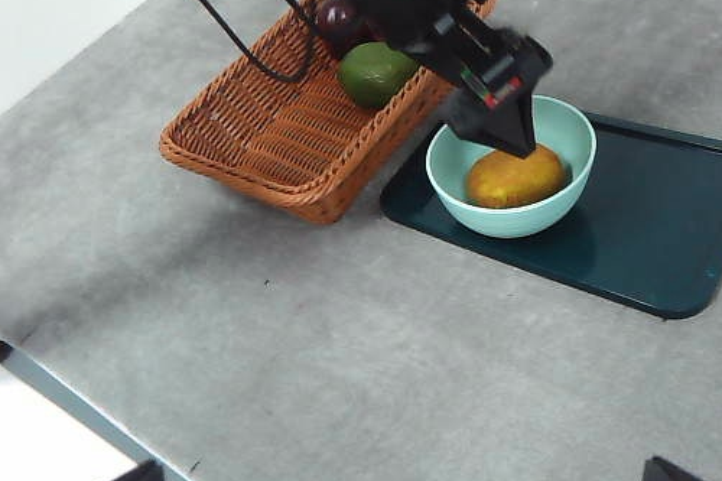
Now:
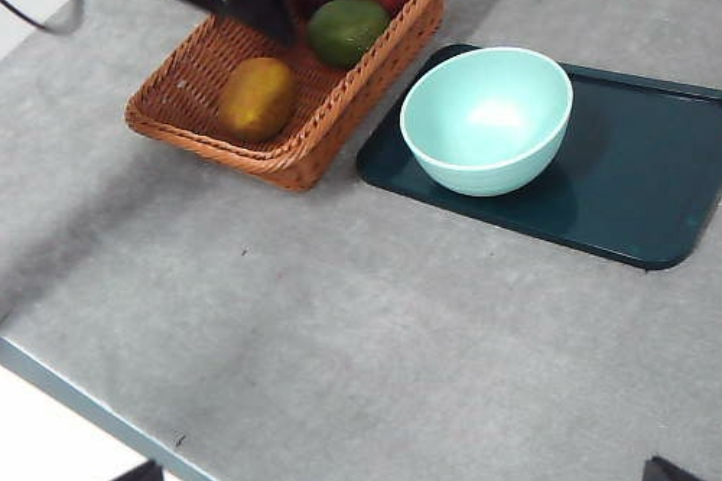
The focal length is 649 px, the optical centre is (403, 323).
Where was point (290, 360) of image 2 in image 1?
[307, 391]
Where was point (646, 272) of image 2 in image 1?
[664, 321]
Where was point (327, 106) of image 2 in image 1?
[355, 144]
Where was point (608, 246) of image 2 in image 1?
[627, 293]
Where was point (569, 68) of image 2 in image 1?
[593, 117]
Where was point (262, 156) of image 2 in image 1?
[289, 190]
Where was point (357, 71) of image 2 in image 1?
[386, 112]
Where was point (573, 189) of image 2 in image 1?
[594, 236]
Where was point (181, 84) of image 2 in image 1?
[214, 117]
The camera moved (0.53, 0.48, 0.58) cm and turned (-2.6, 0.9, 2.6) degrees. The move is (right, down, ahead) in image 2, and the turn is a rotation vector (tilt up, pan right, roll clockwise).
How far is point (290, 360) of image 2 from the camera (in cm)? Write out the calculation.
Same point in image 1: (307, 391)
Lens distortion: small
Without the rotation = (307, 391) rotated by (2.6, -0.9, -2.6) degrees = (299, 366)
Disparity in x = 299 − 290 = 9 px, too small to triangulate
Estimated depth ≈ 45.1 cm
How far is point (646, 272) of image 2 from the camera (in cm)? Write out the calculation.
Same point in image 1: (664, 321)
Lens distortion: small
Without the rotation = (664, 321) rotated by (2.6, -0.9, -2.6) degrees = (652, 280)
Disparity in y = 280 − 272 = 8 px, too small to triangulate
Estimated depth ≈ 42.5 cm
